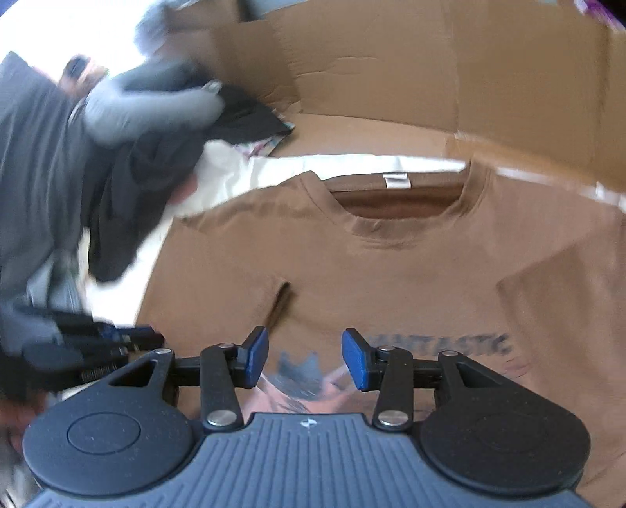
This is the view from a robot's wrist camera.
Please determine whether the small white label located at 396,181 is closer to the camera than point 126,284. Yes.
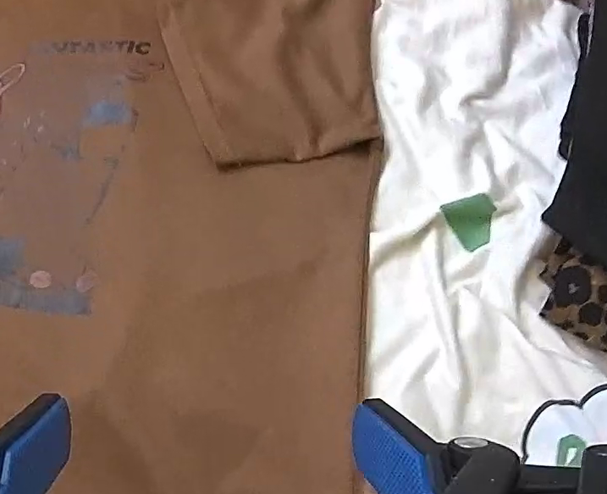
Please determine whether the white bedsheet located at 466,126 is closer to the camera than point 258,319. No.
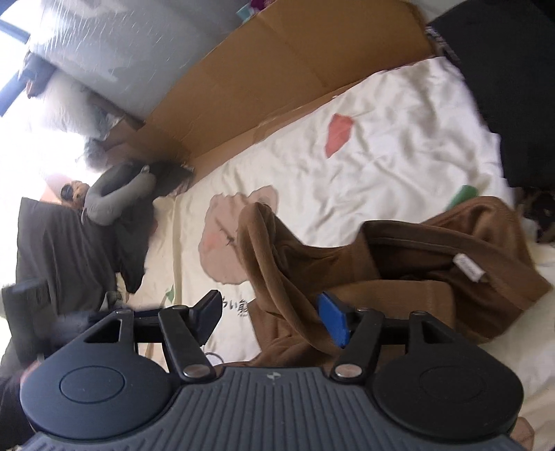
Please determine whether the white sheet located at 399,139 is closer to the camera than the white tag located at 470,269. No.
